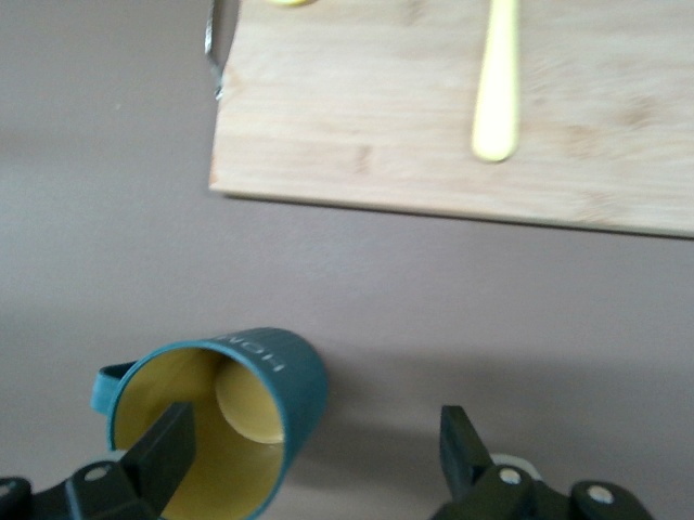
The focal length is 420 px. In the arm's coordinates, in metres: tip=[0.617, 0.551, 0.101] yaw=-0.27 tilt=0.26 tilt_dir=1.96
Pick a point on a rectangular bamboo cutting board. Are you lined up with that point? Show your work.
Rectangular bamboo cutting board: pixel (380, 120)
Going straight down, the gripper lands at: (358, 370)
Offset right in the image: about 0.017 m
Offset up in the image: about 0.154 m
Image right, in the arm's axes = (cos(yaw), sin(yaw)) = (cos(-0.27), sin(-0.27)) = (0.964, -0.267)
Image up, in the arm's axes = (-sin(yaw), cos(yaw)) = (0.267, 0.964)
Move = offset right * image right + offset up * image up = 0.017 * (0.964, -0.267) + 0.154 * (0.267, 0.964) = (0.058, 0.144) m
Goal = tip + move = (0.617, 0.551) + (0.058, 0.144) = (0.675, 0.695) m
Length of the move = sqrt(0.058^2 + 0.144^2) = 0.155 m
Lined up (within 0.02 m)? 0.155 >= 0.02, so no
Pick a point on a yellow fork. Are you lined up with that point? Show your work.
Yellow fork: pixel (498, 87)
Going straight down, the gripper lands at: (358, 370)
Offset right in the image: about 0.087 m
Offset up in the image: about 0.166 m
Image right, in the arm's axes = (cos(yaw), sin(yaw)) = (cos(-0.27), sin(-0.27)) = (0.964, -0.267)
Image up, in the arm's axes = (-sin(yaw), cos(yaw)) = (0.267, 0.964)
Move = offset right * image right + offset up * image up = 0.087 * (0.964, -0.267) + 0.166 * (0.267, 0.964) = (0.128, 0.137) m
Goal = tip + move = (0.617, 0.551) + (0.128, 0.137) = (0.745, 0.688) m
Length of the move = sqrt(0.128^2 + 0.137^2) = 0.187 m
Lined up (within 0.02 m)? 0.187 >= 0.02, so no
